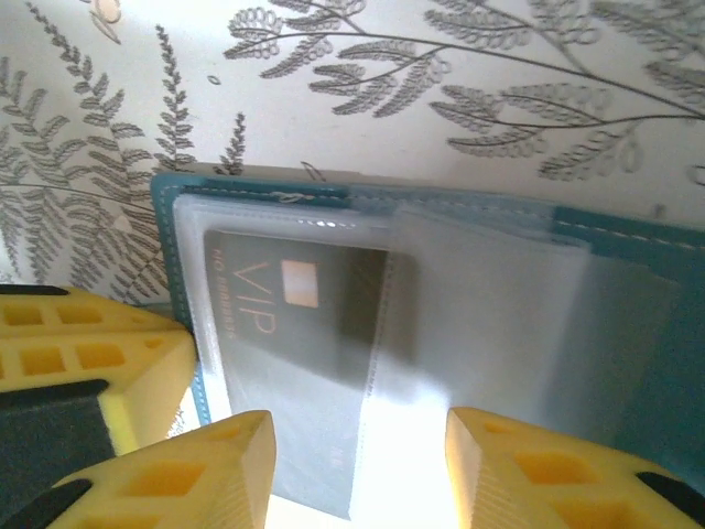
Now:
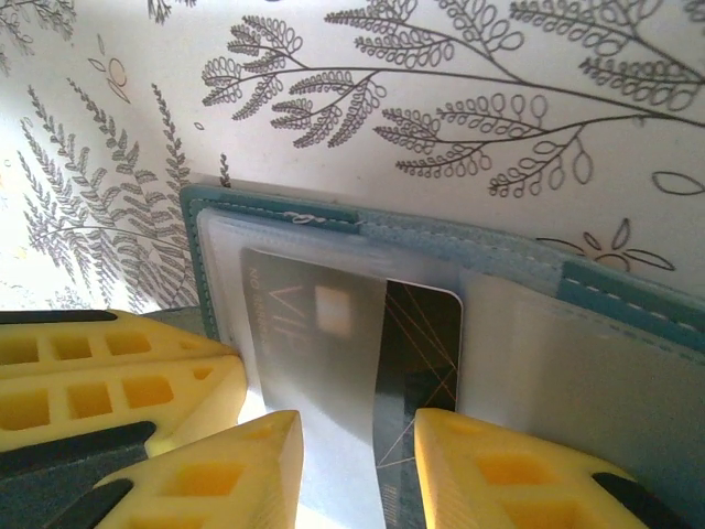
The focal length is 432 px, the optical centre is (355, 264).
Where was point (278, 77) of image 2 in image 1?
[327, 39]
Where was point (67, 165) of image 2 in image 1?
[7, 109]
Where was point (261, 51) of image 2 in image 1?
[312, 8]
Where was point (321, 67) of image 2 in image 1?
[381, 35]
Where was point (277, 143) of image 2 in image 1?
[311, 108]
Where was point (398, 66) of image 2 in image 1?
[467, 45]
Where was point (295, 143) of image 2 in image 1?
[335, 110]
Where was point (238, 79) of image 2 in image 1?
[276, 35]
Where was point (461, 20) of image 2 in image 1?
[541, 9]
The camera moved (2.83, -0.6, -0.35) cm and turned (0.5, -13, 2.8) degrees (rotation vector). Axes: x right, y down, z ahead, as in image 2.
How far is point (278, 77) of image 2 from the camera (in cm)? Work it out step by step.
Match in image 1: (327, 39)
Lens distortion: small
Corrected for the turn = (327, 39) rotated by (-0.5, 13, -2.8) degrees = (415, 41)
Disparity in x = 415 − 278 = 137 px
Pixels from centre = 415 − 355 = 60 px
Depth = (focal length × move right − pixels from centre × move ahead) / disparity = (432 × 2.83 − 60 × (-0.35)) / 137 = (1222.56 − (-21)) / 137 = 1243.56 / 137 = 9.1 cm
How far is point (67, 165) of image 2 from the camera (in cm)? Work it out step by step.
Match in image 1: (7, 109)
Lens distortion: small
Corrected for the turn = (7, 109) rotated by (-0.5, 13, -2.8) degrees = (141, 147)
Disparity in x = 141 − 67 = 74 px
Pixels from centre = 141 − 355 = -214 px
Depth = (focal length × move right − pixels from centre × move ahead) / disparity = (432 × 2.83 − (-214) × (-0.35)) / 74 = (1222.56 − 74.9) / 74 = 1147.66 / 74 = 15.5 cm
